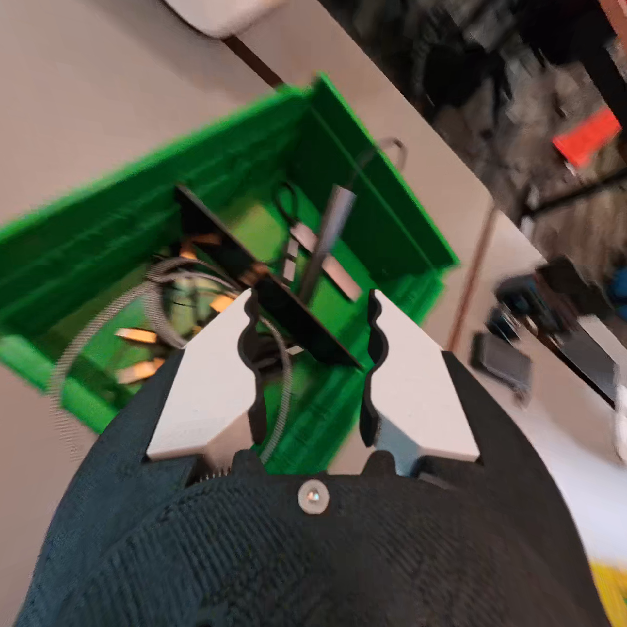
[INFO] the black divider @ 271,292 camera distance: 9 in
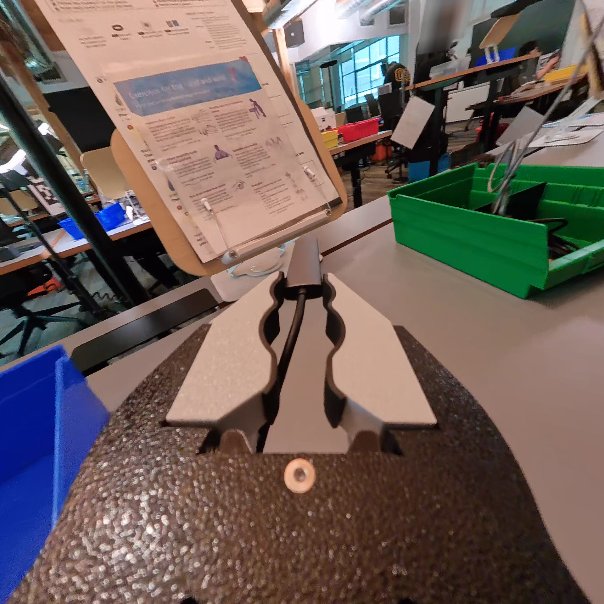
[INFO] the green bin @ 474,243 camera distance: 14 in
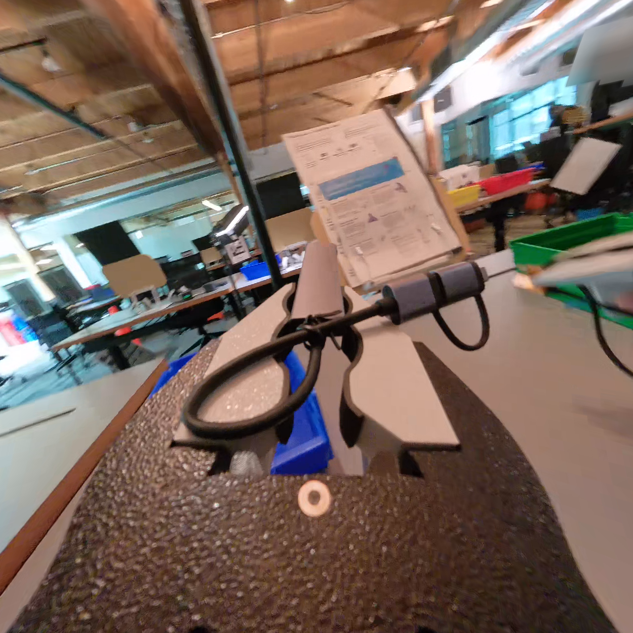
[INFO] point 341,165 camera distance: 26 in
